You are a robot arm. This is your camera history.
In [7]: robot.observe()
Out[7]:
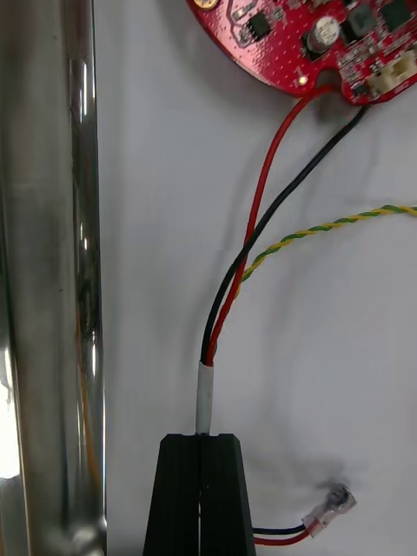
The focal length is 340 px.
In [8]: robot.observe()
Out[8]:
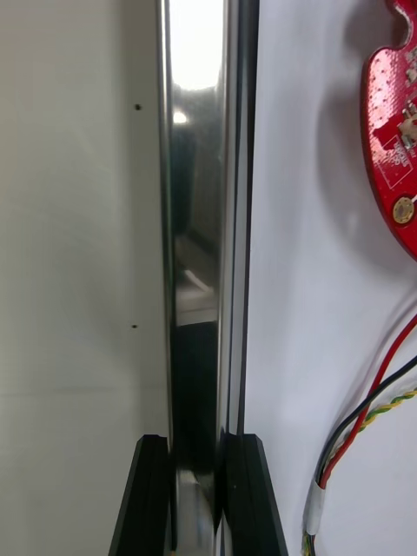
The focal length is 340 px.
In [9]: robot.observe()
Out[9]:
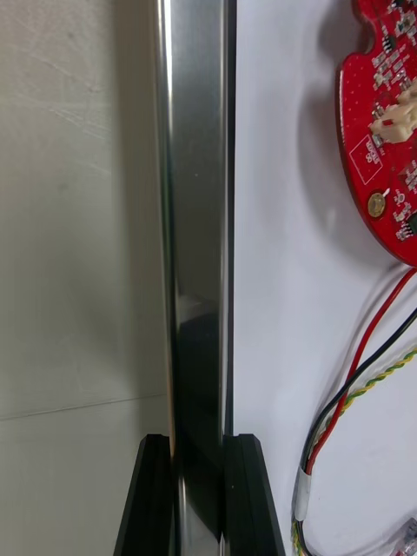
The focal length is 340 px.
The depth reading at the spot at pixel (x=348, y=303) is 0.131 meters.
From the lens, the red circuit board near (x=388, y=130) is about 0.102 meters away.
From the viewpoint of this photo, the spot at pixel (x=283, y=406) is 0.141 meters away.
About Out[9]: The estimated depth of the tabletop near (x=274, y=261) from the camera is 0.118 meters.
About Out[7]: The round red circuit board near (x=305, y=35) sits 0.084 meters from the camera.
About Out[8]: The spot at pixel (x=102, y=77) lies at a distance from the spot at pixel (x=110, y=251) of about 0.055 meters.
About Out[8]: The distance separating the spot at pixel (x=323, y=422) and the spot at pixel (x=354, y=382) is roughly 0.024 meters.
